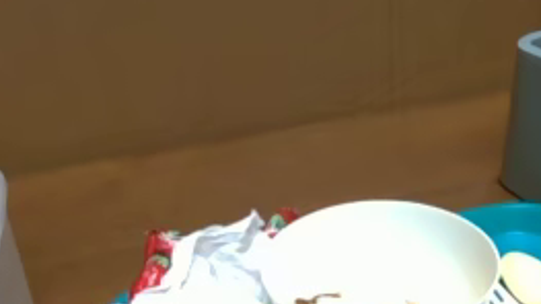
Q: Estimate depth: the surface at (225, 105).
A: 61.6 centimeters.
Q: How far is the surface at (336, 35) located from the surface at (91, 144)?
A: 24.0 centimeters.
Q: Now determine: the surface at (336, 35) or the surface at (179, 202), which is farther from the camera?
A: The surface at (336, 35).
